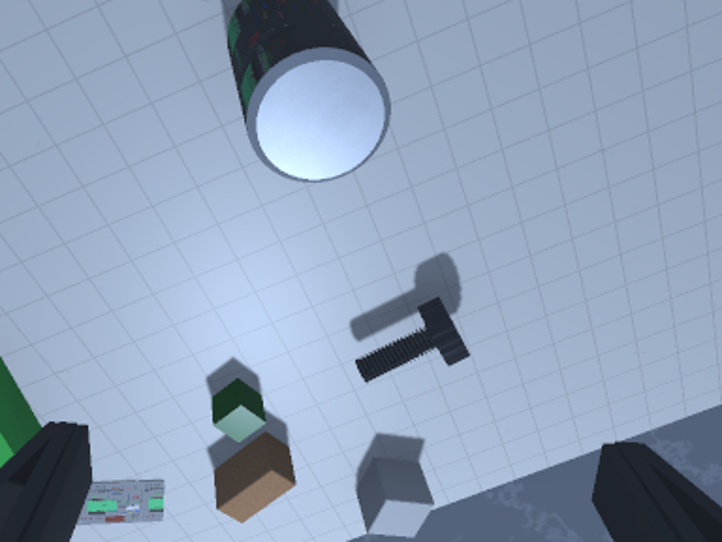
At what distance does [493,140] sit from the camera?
0.49 metres

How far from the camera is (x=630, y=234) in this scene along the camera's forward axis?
57.0 centimetres

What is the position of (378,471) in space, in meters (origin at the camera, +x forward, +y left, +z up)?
(0.645, -0.013, -0.168)

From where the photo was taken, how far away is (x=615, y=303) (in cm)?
61.0

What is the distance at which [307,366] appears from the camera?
0.58 meters

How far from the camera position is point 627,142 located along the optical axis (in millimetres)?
520

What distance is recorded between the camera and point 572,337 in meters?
0.62

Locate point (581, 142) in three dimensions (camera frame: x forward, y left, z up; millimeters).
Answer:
(511, -147, 88)

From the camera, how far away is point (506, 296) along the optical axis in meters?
0.58

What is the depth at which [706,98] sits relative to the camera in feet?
1.68

